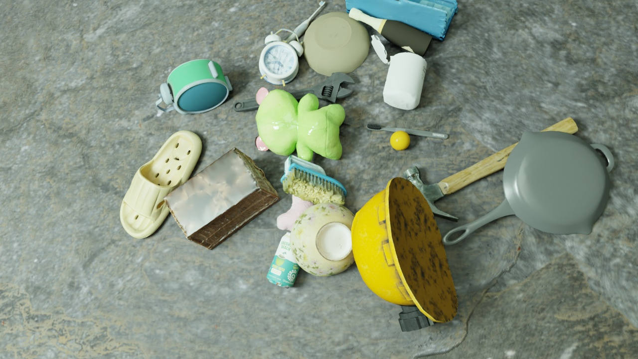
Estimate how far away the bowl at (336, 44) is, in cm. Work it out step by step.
Opposite edges: (303, 43), (369, 43)
Actual size parallel to the image plane ≈ 14.6 cm
Size in pixels = 369 - 303 = 66 px
Focal length ≈ 460 px
Distance from the camera = focal length × actual size / size in pixels = 460 × 14.6 / 66 = 101.8 cm
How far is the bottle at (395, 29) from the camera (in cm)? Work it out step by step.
Opposite edges: (349, 11), (428, 47)
Actual size parallel to the image plane ≈ 18.4 cm
Size in pixels = √((428 - 349)² + (47 - 11)²) = 87 px
Distance from the camera = focal length × actual size / size in pixels = 460 × 18.4 / 87 = 97.3 cm
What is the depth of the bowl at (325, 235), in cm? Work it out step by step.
Opposite edges: (322, 203), (322, 276)
Actual size parallel to the image plane ≈ 13.7 cm
Size in pixels = 276 - 203 = 73 px
Distance from the camera = focal length × actual size / size in pixels = 460 × 13.7 / 73 = 86.3 cm
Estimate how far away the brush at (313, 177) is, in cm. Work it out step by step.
Opposite edges: (281, 176), (345, 202)
Actual size parallel to the image plane ≈ 13.6 cm
Size in pixels = √((345 - 281)² + (202 - 176)²) = 69 px
Distance from the camera = focal length × actual size / size in pixels = 460 × 13.6 / 69 = 90.7 cm
